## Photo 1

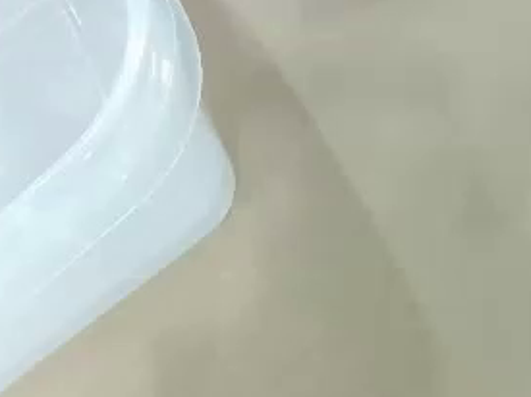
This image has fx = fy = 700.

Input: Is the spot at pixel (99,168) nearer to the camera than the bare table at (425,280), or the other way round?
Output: The spot at pixel (99,168)
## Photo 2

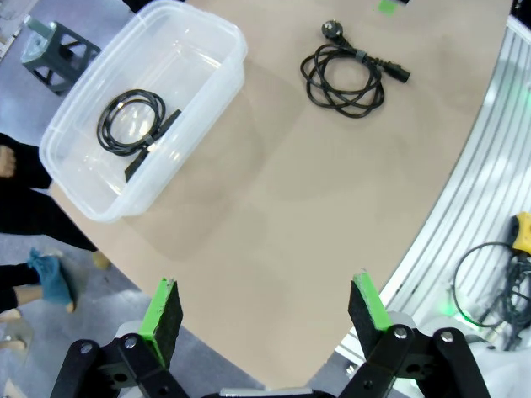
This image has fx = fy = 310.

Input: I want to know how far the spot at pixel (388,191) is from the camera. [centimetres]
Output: About 43.2 cm
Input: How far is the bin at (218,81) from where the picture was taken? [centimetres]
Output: About 37.5 cm
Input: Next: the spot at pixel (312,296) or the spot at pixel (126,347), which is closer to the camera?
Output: The spot at pixel (126,347)
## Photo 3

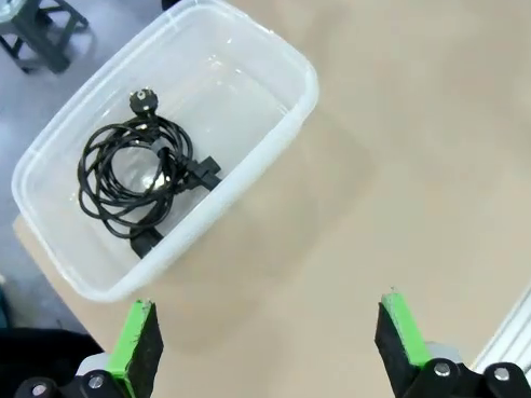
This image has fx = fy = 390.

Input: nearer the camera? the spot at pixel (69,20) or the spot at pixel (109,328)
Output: The spot at pixel (109,328)
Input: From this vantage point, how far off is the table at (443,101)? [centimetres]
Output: About 47.7 cm
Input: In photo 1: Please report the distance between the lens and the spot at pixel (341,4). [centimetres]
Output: About 27.9 cm
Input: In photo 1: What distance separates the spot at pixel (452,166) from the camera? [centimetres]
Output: About 24.7 cm
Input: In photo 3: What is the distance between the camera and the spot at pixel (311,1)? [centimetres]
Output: About 53.7 cm
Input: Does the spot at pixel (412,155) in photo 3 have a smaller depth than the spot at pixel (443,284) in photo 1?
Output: No
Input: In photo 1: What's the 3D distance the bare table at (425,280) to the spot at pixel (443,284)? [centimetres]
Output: About 0.6 cm
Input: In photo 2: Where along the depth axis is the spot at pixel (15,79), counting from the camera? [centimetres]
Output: About 175.7 cm
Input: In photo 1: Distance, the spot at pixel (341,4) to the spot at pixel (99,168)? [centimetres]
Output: About 15.6 cm
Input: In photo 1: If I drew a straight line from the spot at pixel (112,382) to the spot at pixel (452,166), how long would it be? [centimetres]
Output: About 15.3 cm
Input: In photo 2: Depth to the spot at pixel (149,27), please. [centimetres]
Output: About 42.9 cm
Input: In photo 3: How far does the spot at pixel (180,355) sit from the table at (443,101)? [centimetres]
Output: About 47.0 cm
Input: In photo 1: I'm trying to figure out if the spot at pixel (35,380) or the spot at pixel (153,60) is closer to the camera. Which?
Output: The spot at pixel (153,60)
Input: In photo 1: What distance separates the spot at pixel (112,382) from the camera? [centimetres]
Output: About 26.4 cm
